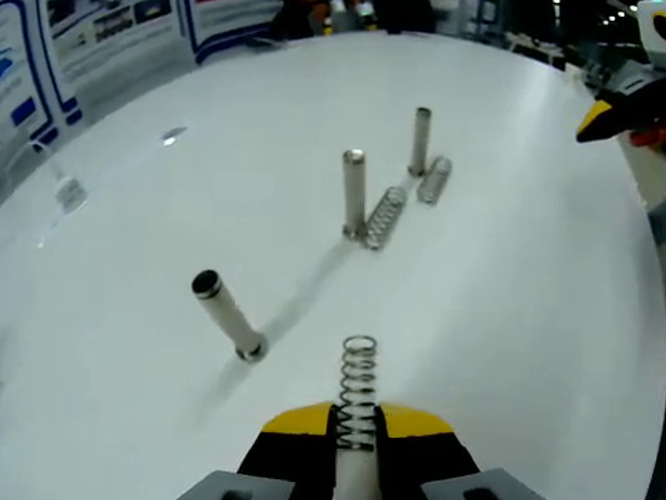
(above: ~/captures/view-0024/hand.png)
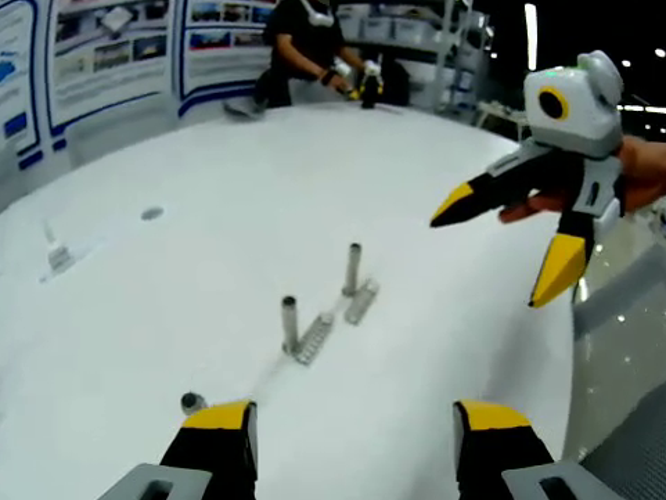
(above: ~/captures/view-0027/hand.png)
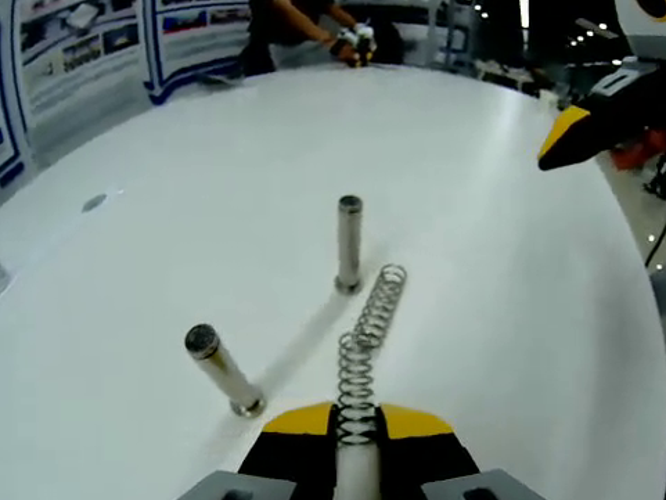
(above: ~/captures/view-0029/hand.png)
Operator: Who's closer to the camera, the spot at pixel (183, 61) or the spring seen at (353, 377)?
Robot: Of the two, the spot at pixel (183, 61) and the spring seen at (353, 377), the one nearest the camera is the spring seen at (353, 377).
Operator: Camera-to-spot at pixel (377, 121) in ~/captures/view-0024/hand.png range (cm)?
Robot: The camera depth at the spot at pixel (377, 121) in ~/captures/view-0024/hand.png is 31.0 centimetres.
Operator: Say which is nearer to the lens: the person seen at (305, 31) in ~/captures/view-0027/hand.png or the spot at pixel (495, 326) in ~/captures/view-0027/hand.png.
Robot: Out of the person seen at (305, 31) in ~/captures/view-0027/hand.png and the spot at pixel (495, 326) in ~/captures/view-0027/hand.png, closest to the camera is the spot at pixel (495, 326) in ~/captures/view-0027/hand.png.
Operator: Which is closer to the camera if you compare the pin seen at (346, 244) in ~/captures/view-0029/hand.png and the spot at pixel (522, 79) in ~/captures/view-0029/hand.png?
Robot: For the pin seen at (346, 244) in ~/captures/view-0029/hand.png versus the spot at pixel (522, 79) in ~/captures/view-0029/hand.png, closer to the camera is the pin seen at (346, 244) in ~/captures/view-0029/hand.png.
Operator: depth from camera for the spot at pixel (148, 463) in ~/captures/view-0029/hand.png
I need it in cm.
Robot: The range from the camera to the spot at pixel (148, 463) in ~/captures/view-0029/hand.png is 8.9 centimetres.
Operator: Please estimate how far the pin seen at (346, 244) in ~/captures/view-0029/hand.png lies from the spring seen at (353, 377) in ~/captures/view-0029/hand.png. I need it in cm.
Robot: The straight-line distance between the pin seen at (346, 244) in ~/captures/view-0029/hand.png and the spring seen at (353, 377) in ~/captures/view-0029/hand.png is 6.5 centimetres.
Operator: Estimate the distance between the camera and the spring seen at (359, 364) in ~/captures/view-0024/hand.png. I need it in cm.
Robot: The camera depth at the spring seen at (359, 364) in ~/captures/view-0024/hand.png is 13.0 centimetres.
